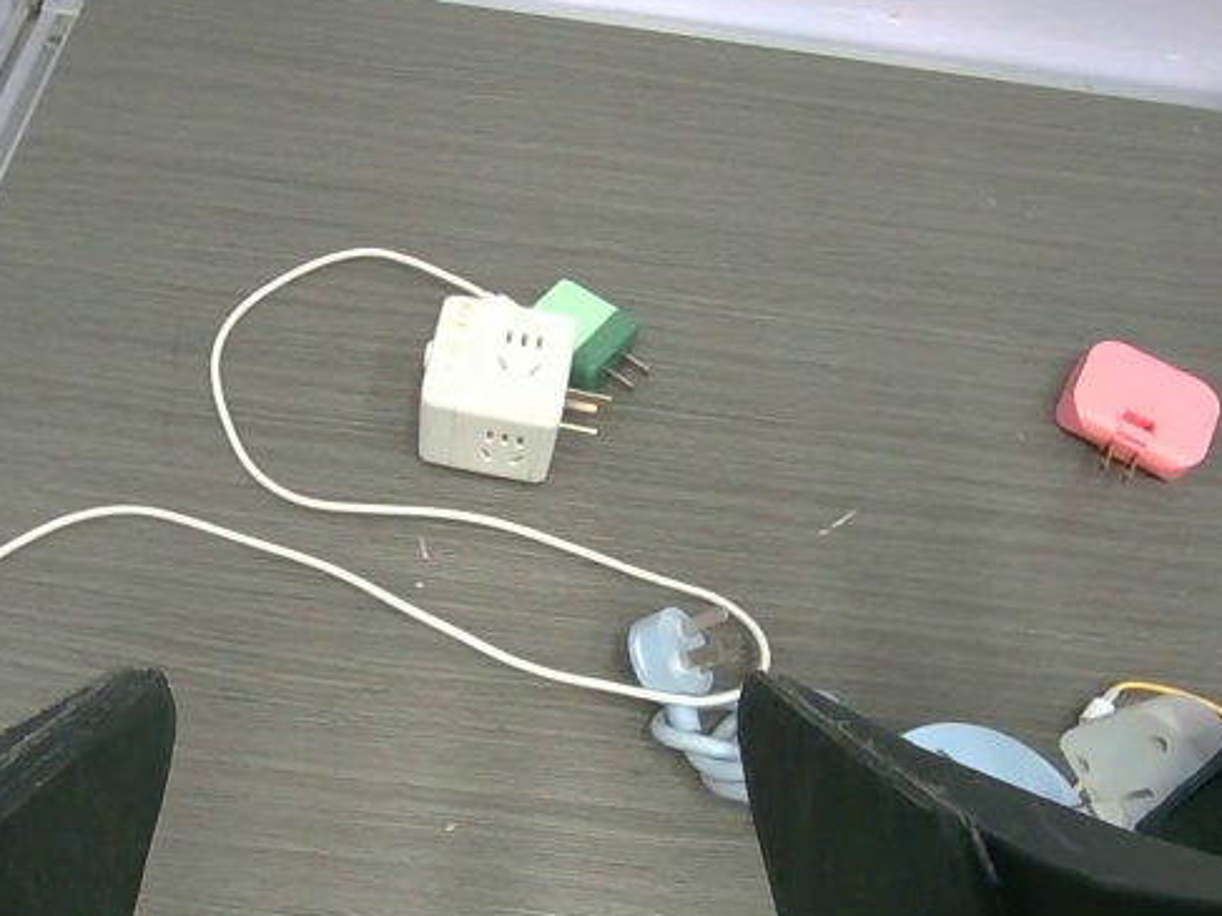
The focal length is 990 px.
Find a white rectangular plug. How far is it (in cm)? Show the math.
Location: (493, 392)
Edge pixels: (476, 472), (510, 303)
Span in the image = sqrt((510 - 476)**2 + (472 - 303)**2) = 172 px
Physical span ~ 7.2 cm
Distance = focal length * physical span / span in the image = 990 * 7.2 / 172 = 41.4 cm
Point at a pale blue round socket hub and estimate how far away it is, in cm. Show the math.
Location: (989, 749)
Edge pixels: (928, 725), (1076, 788)
Span in the image = sqrt((1076 - 928)**2 + (788 - 725)**2) = 161 px
Physical span ~ 5.8 cm
Distance = focal length * physical span / span in the image = 990 * 5.8 / 161 = 35.7 cm
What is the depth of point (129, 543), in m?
0.414
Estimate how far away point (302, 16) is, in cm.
57.1
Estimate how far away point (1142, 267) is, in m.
0.525
